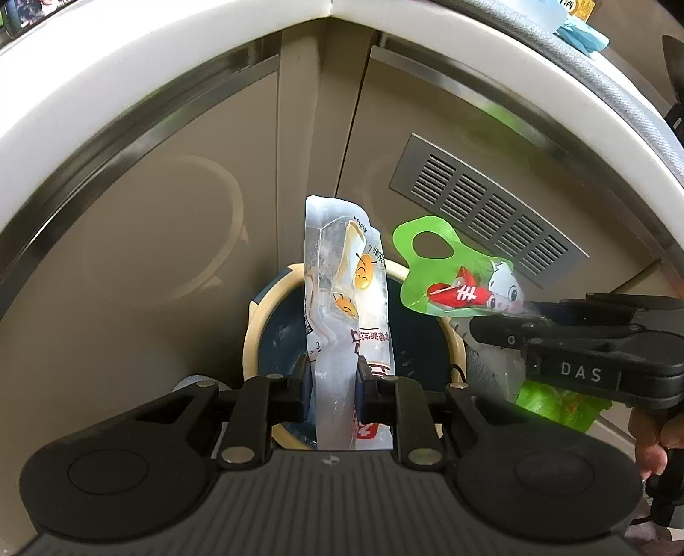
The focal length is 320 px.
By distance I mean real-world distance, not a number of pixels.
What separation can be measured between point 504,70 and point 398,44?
9.3 centimetres

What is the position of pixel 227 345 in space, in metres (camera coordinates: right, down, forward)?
(-0.164, 0.093, 0.464)

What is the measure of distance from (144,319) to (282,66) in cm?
24.3

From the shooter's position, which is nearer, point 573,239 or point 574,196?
point 574,196

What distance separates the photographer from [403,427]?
0.072 meters

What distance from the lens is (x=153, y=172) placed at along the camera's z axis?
167 millimetres

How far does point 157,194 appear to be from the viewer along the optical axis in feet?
0.598

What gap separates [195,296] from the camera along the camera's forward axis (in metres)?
0.306

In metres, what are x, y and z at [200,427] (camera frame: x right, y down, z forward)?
(-0.036, 0.038, 0.074)

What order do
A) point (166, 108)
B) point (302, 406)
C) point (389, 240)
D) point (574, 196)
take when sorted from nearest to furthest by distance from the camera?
point (302, 406)
point (166, 108)
point (574, 196)
point (389, 240)

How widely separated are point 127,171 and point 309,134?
0.239 metres

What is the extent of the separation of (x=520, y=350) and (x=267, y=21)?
0.253 metres

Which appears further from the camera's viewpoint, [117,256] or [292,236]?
[292,236]

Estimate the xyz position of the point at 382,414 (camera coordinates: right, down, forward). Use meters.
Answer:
(0.016, 0.043, 0.100)

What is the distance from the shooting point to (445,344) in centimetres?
41.6

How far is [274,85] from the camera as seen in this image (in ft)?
0.729

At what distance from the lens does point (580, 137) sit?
16.8 cm

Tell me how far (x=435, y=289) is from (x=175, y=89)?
197mm

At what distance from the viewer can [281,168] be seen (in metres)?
0.329

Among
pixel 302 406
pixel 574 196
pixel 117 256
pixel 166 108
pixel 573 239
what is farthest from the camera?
pixel 573 239

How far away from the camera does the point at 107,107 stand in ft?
0.328

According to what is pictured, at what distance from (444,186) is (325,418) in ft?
0.890

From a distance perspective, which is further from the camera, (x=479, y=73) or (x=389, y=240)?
(x=389, y=240)
